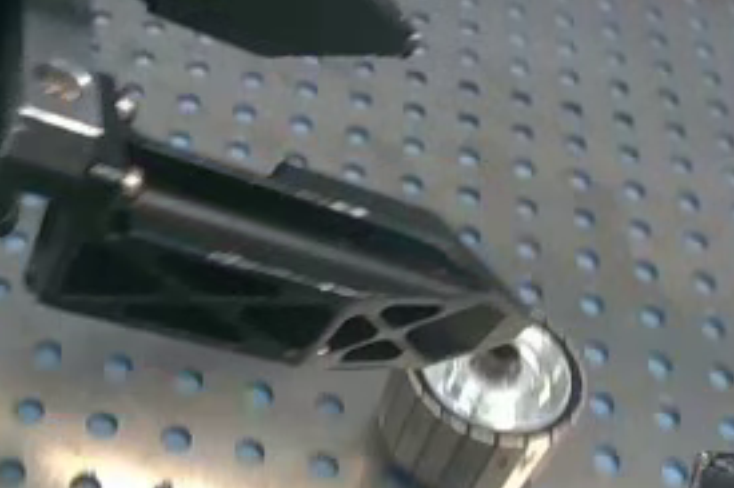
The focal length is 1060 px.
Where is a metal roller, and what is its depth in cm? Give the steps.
Pixel: (465, 425)
Edges: (392, 457), (581, 391)
Size in the image = √((581 - 392)² + (457 - 391)²) = 200 px
Real size ≈ 4.5 cm
Depth = focal length × real size / size in the image = 1060 × 4.5 / 200 = 23.9 cm
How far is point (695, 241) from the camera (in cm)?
31.6
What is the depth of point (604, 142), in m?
0.33
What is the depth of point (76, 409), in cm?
24.7
